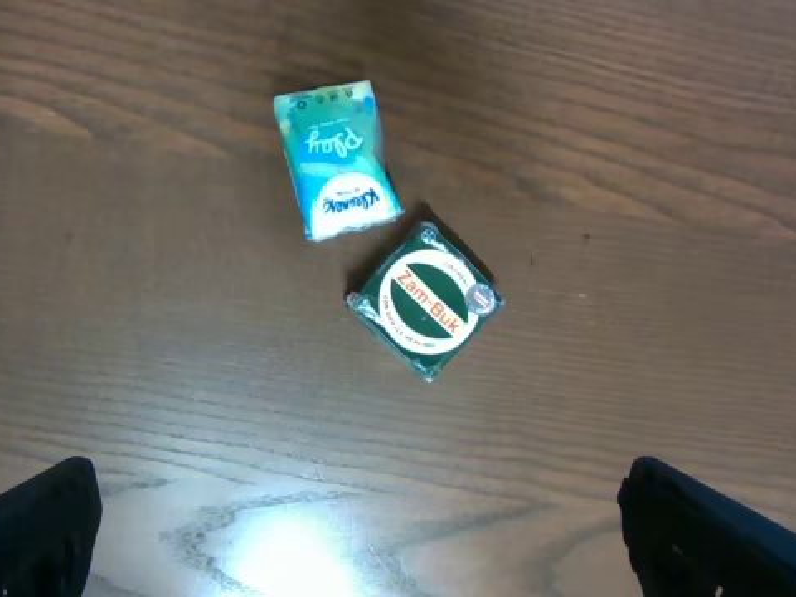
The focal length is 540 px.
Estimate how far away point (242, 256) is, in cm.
30.2
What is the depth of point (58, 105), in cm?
28.9
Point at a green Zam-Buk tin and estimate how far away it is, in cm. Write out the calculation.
Location: (428, 299)
Edge pixels: (386, 342), (467, 259)
Size in pixels = √((467 - 386)² + (342 - 259)²) = 116 px
Actual size ≈ 6.3 cm
Distance from the camera = focal length × actual size / size in pixels = 540 × 6.3 / 116 = 29.3 cm
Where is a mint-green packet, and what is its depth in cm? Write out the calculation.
Location: (329, 115)
Edge pixels: (320, 88), (356, 230)
Size in pixels = √((356 - 320)² + (230 - 88)²) = 146 px
Actual size ≈ 7.4 cm
Distance from the camera = focal length × actual size / size in pixels = 540 × 7.4 / 146 = 27.4 cm
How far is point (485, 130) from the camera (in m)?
0.318
